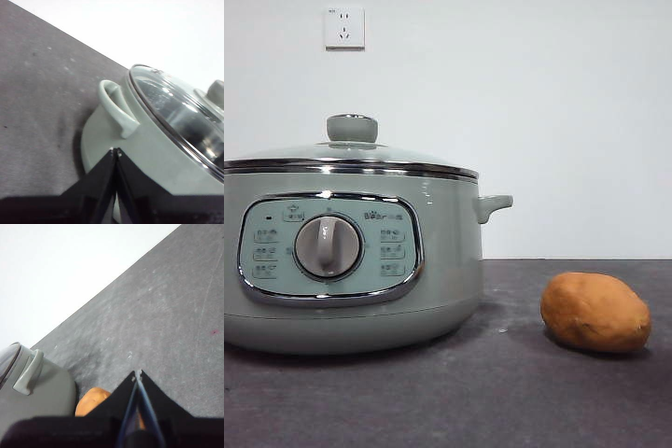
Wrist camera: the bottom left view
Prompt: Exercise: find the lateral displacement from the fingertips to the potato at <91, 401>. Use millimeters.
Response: 57 millimeters left to line up with the potato at <91, 401>.

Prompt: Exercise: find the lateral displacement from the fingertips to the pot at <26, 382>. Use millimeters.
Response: 156 millimeters left to line up with the pot at <26, 382>.

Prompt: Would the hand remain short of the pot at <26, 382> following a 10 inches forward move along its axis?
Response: no

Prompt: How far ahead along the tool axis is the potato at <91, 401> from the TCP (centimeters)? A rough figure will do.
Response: 10 centimeters from the fingertips.

